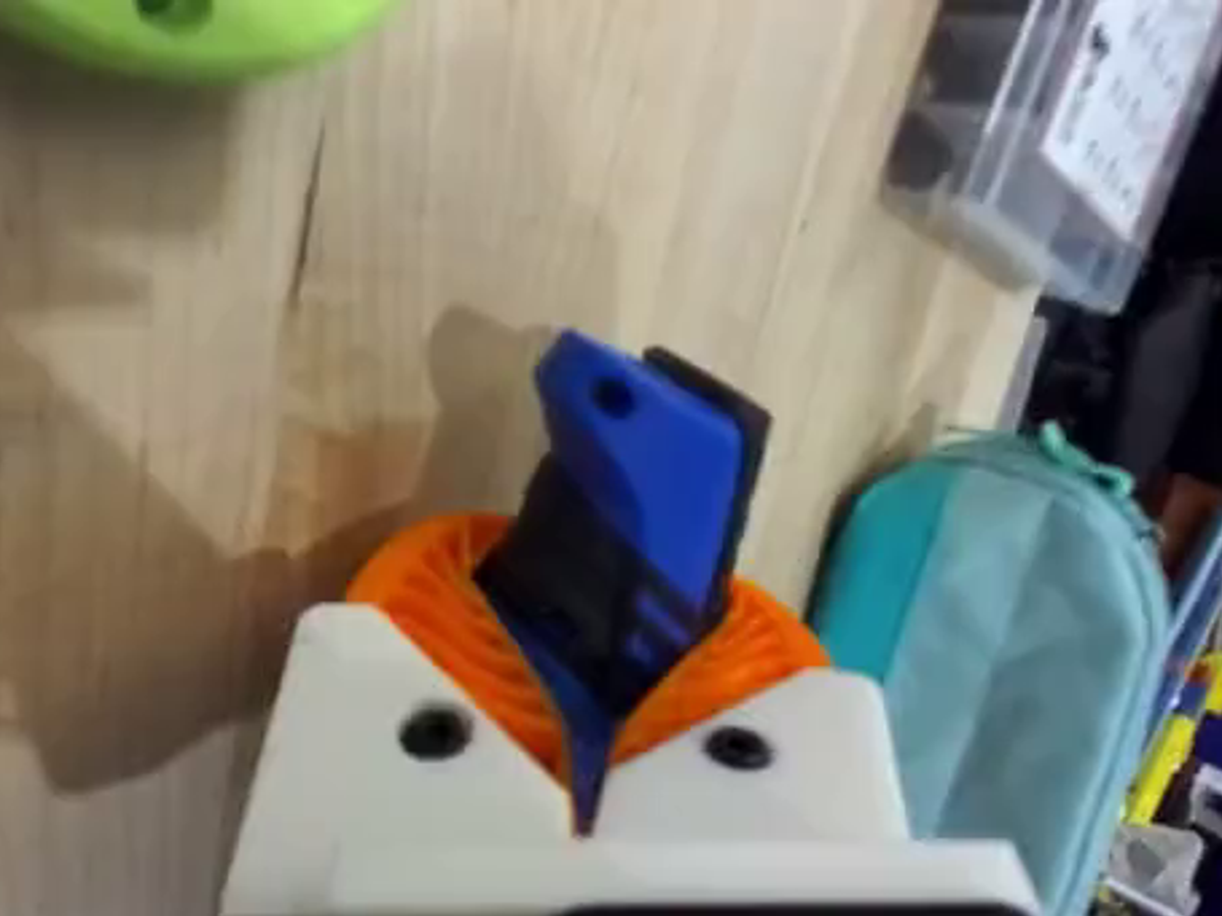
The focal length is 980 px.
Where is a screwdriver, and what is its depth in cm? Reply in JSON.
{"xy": [627, 511], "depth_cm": 17.0}
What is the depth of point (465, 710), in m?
0.142
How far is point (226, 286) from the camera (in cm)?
15.7
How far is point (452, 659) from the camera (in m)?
0.160
